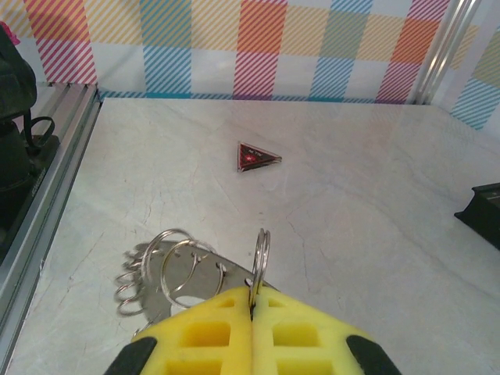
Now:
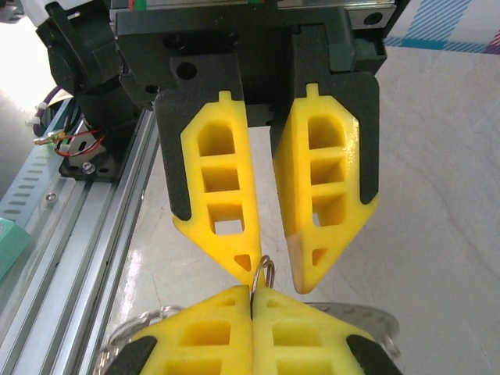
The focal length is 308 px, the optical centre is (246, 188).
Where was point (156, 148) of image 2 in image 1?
[63, 210]
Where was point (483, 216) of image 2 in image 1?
[430, 228]
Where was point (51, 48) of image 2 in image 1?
moved
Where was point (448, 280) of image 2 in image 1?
[428, 297]
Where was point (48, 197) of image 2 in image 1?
out of view
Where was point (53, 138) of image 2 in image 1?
out of view
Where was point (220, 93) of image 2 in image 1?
moved
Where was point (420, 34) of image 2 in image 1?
[321, 92]
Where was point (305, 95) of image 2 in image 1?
moved
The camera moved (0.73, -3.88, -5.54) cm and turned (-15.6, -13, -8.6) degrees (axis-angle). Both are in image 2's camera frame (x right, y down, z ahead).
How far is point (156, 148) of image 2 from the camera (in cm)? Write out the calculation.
Same point in image 1: (63, 210)
Lens distortion: small
With the camera's turn undone = (63, 210) rotated by (15.6, 13, 8.6) degrees = (149, 106)
Shift in y = 106 − 148 = -42 px
Pixels from centre = 106 − 188 = -82 px
Depth = (focal length × move down − pixels from centre × move ahead) / shift = (308 × (-3.88) − (-82) × (-5.54)) / (-42) = (-1195.04 − 454.28) / (-42) = -1649.32 / (-42) = 39.3 cm
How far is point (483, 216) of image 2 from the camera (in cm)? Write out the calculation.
Same point in image 1: (430, 228)
Lens distortion: small
With the camera's turn undone = (430, 228) rotated by (15.6, 13, 8.6) degrees = (535, 181)
Shift in x = 535 − 483 = 52 px
Pixels from centre = 535 − 246 = 289 px
Depth = (focal length × move right − pixels from centre × move ahead) / shift = (308 × 0.73 − 289 × (-5.54)) / 52 = (224.84 − (-1601.06)) / 52 = 1825.9 / 52 = 35.1 cm
